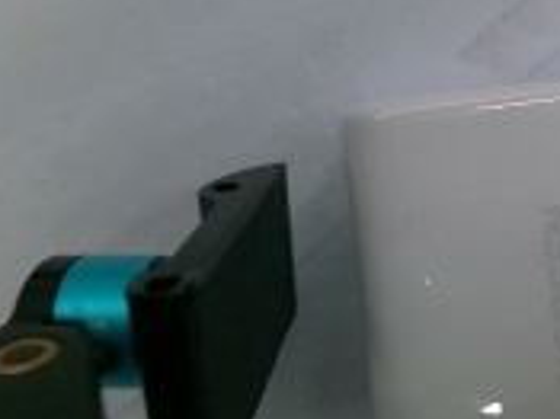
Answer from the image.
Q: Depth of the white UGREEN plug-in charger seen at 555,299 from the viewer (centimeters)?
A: 7.5
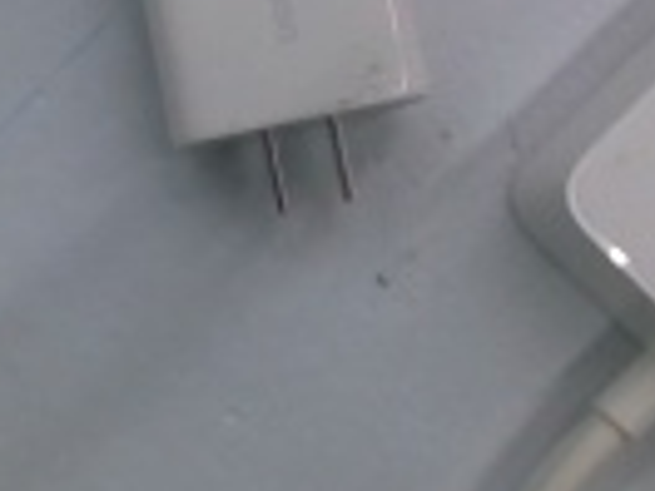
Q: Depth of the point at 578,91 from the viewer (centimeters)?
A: 22.7
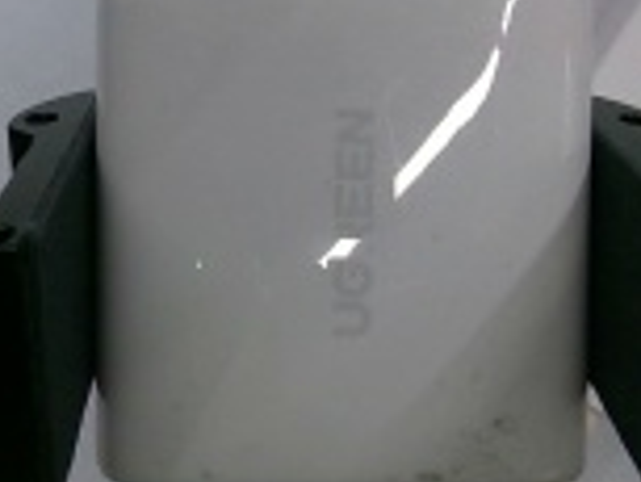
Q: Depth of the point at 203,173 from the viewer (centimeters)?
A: 9.2
